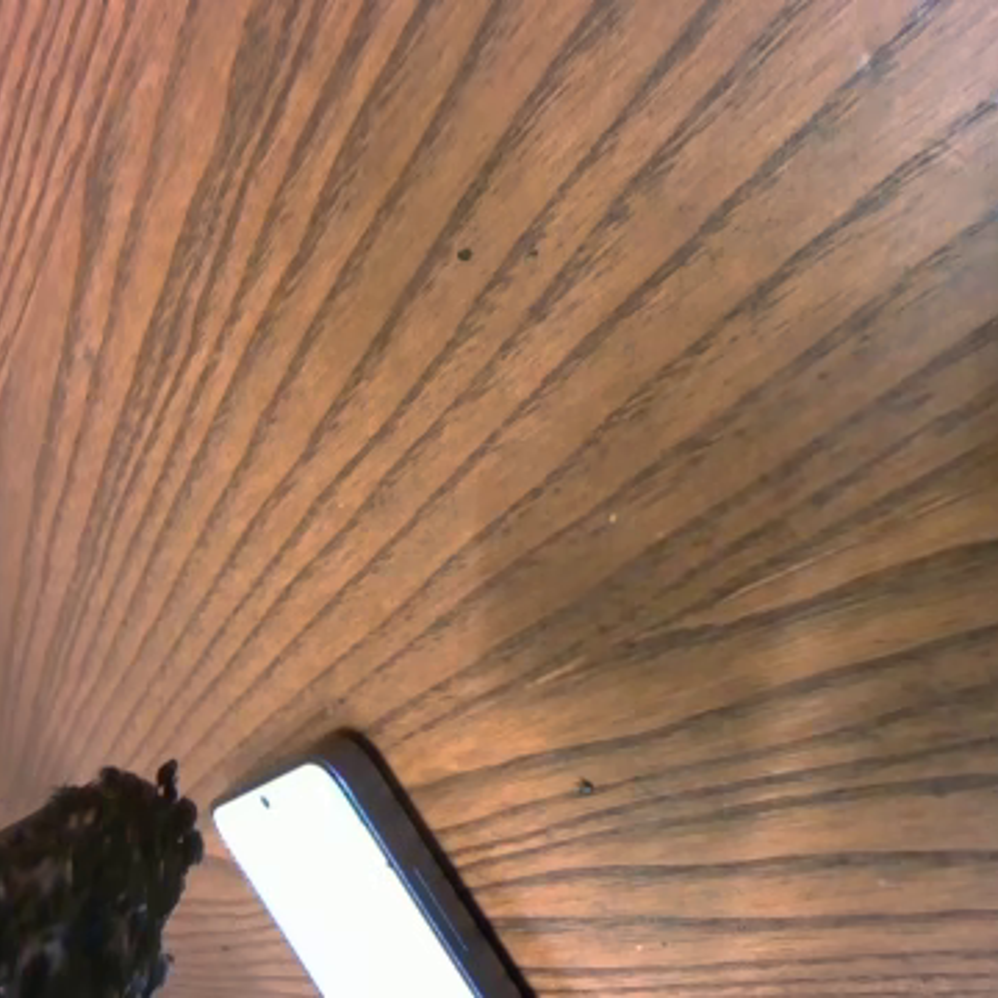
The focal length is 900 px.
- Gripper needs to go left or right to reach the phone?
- left
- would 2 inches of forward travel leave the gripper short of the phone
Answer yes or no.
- yes
